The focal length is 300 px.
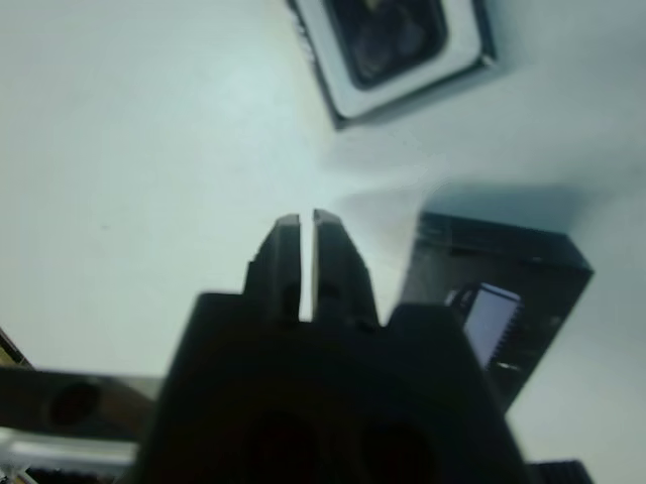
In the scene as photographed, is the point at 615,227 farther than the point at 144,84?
No

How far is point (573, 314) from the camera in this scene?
124mm

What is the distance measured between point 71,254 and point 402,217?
261 millimetres

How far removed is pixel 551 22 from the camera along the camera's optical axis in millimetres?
88

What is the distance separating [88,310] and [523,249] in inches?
13.08

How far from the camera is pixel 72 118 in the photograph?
175mm

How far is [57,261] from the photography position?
0.837ft

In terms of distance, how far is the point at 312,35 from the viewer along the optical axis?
9.4 centimetres

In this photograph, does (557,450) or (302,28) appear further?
(557,450)

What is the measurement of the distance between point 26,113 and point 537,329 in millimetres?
298

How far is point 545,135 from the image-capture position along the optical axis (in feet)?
0.330

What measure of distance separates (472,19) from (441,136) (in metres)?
0.039

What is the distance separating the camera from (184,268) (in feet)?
0.662

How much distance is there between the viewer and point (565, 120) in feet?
0.317

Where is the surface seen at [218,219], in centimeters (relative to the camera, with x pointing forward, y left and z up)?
(17.1, 5.1, 1.4)

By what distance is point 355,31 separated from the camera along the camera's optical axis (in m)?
0.090

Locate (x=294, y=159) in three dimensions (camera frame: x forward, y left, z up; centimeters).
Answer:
(13.8, 0.6, 3.9)

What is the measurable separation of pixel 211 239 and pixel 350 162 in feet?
0.321

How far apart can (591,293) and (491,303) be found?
0.176 feet

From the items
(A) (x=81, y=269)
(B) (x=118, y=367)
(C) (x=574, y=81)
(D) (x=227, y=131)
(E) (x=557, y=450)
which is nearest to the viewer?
(C) (x=574, y=81)

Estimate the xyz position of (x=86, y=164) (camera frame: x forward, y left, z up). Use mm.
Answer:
(189, 141, 51)

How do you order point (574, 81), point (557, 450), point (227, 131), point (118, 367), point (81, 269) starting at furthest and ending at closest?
1. point (118, 367)
2. point (81, 269)
3. point (557, 450)
4. point (227, 131)
5. point (574, 81)

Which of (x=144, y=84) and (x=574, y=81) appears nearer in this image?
(x=574, y=81)
